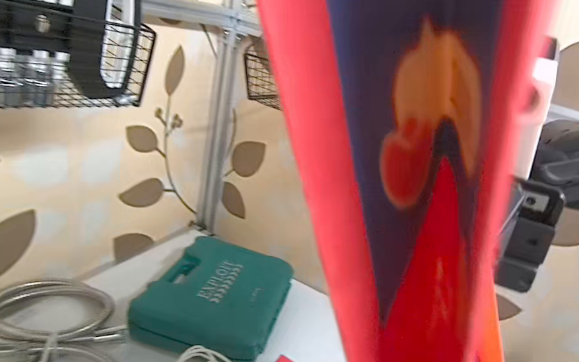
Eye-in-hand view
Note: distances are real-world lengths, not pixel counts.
What is the direct line distance between the spot at pixel <515, 219> and the spot at pixel <557, 154>? Tell me briefly.
=> About 0.100 m, straight-line.
From the camera, how far is the spot at pixel <515, 219>? Tell me briefly.
=> Close to 0.283 m.
Is the spot at pixel <243, 314> more distant from the camera than 0.3 m? (Y/N)
=> Y.
i need the depth for the spot at pixel <124, 261>
Tell me briefly.
=> Around 0.836 m.
So how far away from us is the spot at pixel <184, 136> in this picture? Tell me briefly.
=> Roughly 0.894 m from the viewpoint.
